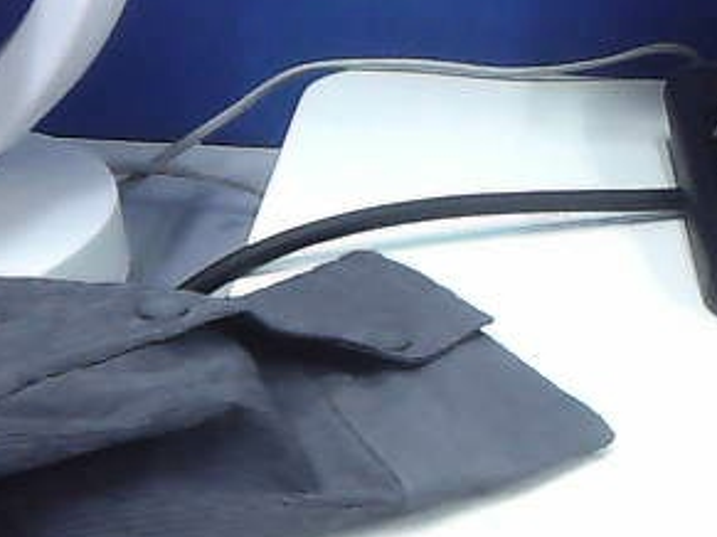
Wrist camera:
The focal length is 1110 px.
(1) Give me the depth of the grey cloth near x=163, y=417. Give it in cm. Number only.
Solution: 22.3
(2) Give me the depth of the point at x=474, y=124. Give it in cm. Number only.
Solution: 46.8
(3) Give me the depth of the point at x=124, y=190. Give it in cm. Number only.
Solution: 51.1
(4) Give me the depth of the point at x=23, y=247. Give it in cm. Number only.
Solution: 37.3
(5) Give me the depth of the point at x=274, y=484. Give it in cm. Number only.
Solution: 23.7
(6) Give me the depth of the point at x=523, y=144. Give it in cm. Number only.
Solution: 45.3
